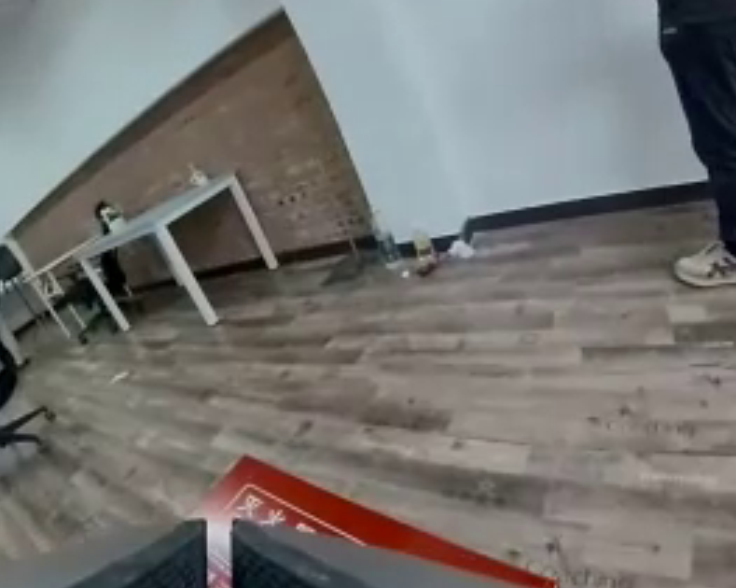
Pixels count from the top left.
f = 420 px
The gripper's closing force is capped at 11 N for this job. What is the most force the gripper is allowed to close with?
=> The closing force is capped at 11 N.
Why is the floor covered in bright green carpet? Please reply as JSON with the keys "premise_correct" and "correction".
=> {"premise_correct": false, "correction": "The floor isn't green carpet; it has a greyish-brown wood-plank look."}
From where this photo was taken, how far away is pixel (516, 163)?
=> The photo places pixel (516, 163) at a depth of 2.03 m.
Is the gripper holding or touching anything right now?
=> The dark jaws are right by a red object with white markings, but it isn't clear whether they are touching it.
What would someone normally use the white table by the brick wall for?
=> working or putting things on
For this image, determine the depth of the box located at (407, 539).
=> The camera's distance to the box located at (407, 539) comes out to 0.34 m.
